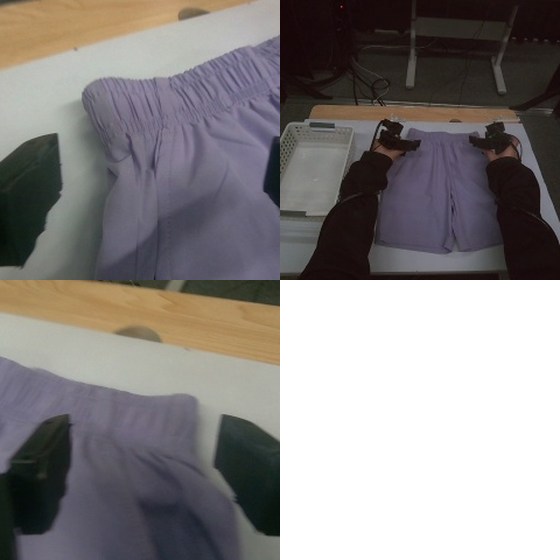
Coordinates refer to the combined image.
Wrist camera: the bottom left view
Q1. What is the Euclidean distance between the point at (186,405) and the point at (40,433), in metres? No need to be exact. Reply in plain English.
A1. The point at (186,405) and the point at (40,433) are 0.10 metres apart.

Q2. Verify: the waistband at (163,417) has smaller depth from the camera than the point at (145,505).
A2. nope

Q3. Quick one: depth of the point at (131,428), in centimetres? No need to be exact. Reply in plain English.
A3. From where the picture was taken, the point at (131,428) is about 15 centimetres away.

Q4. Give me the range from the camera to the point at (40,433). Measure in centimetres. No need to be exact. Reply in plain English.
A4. The depth of the point at (40,433) is 8 centimetres.

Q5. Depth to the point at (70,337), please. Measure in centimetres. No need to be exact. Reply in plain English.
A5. From where the picture was taken, the point at (70,337) is about 21 centimetres away.

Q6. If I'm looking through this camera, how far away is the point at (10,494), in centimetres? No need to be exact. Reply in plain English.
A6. The distance from the camera to the point at (10,494) is 6 centimetres.

